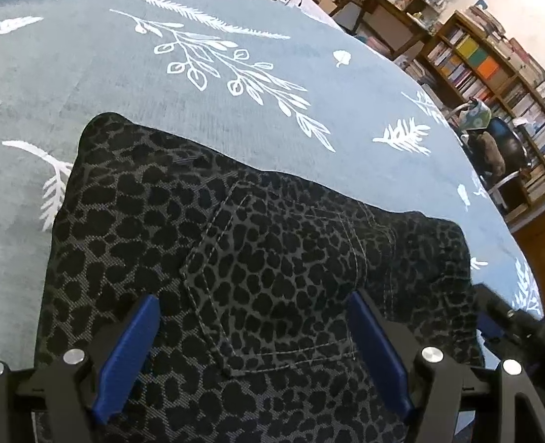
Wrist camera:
Work out how far the grey-green leaf-print bedspread at (59, 60) is from the camera's viewpoint. 0.215 meters
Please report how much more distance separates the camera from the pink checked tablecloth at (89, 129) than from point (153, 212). I can't spot any pink checked tablecloth.
